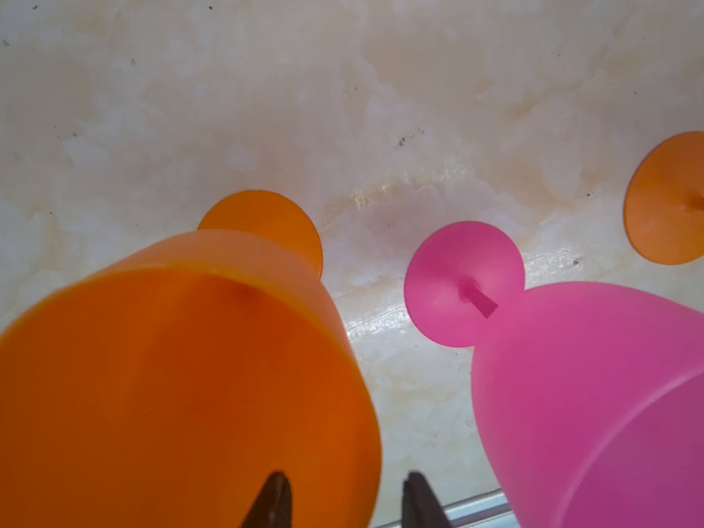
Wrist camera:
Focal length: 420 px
The range from the camera to the surface at (x=387, y=337) is 263 millimetres.
Along the camera's viewing axis, the surface at (x=147, y=161) is 223 millimetres out.
distance from the surface at (x=387, y=337) to the surface at (x=375, y=69) is roughly 146 millimetres
From the surface at (x=450, y=206) to the surface at (x=602, y=320) it is 135 millimetres.
The distance between the camera and the surface at (x=602, y=320) comes out to 119 millimetres.
